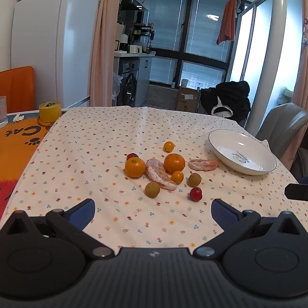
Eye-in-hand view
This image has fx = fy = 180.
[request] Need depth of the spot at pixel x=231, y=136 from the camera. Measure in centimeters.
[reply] 50.7 centimeters
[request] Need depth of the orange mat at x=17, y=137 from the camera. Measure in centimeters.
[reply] 39.7 centimeters
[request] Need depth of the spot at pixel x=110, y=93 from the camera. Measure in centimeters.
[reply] 139.0 centimeters
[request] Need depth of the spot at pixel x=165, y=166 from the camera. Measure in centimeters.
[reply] 35.6 centimeters
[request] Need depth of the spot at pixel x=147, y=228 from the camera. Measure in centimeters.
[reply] 24.6 centimeters
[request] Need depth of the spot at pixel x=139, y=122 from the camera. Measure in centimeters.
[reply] 54.5 centimeters
